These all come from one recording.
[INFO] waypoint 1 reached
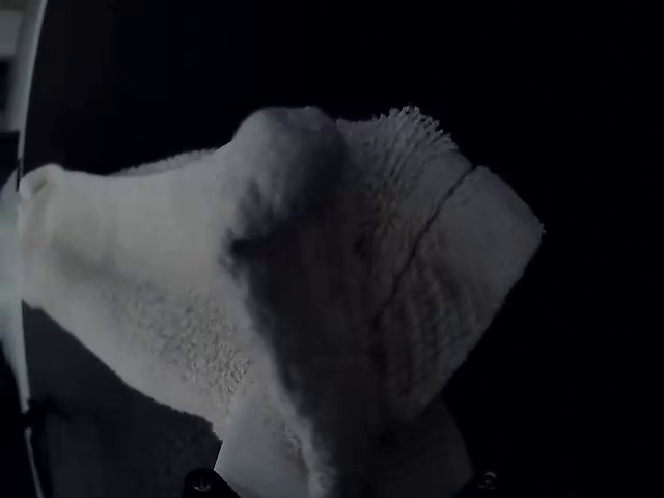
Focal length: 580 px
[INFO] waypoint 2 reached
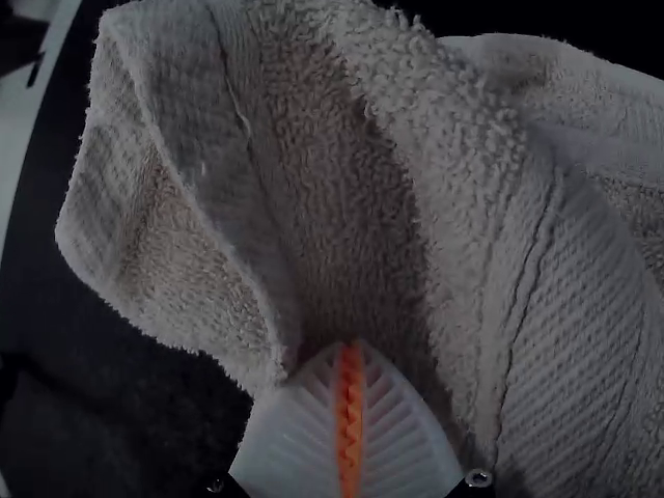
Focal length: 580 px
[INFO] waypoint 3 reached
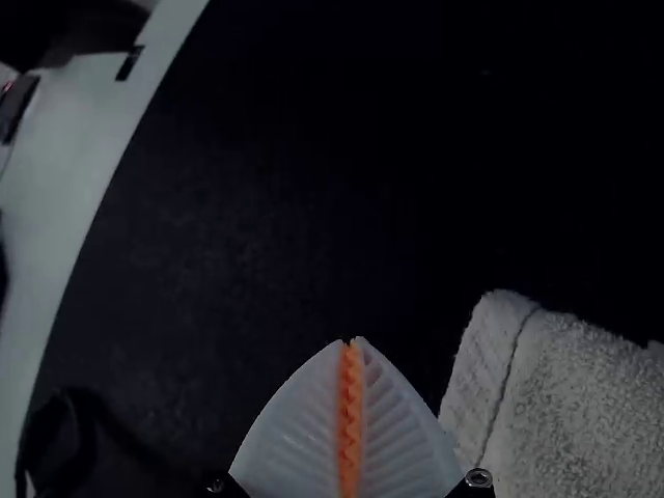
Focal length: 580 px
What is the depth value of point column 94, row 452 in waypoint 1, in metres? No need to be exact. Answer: 0.38 m
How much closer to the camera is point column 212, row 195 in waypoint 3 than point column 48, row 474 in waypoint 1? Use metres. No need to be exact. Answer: 0.21 m
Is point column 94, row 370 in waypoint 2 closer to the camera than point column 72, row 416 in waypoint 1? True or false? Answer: true
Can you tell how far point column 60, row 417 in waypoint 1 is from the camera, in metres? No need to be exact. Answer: 0.45 m
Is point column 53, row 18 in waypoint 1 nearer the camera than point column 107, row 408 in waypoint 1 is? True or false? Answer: false
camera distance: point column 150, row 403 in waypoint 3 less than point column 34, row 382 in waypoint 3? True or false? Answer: true
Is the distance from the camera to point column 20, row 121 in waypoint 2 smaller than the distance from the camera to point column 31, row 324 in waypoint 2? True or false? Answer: false
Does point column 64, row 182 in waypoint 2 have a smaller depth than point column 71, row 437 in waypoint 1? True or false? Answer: true
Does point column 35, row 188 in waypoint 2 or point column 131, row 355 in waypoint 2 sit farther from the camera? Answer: point column 35, row 188 in waypoint 2
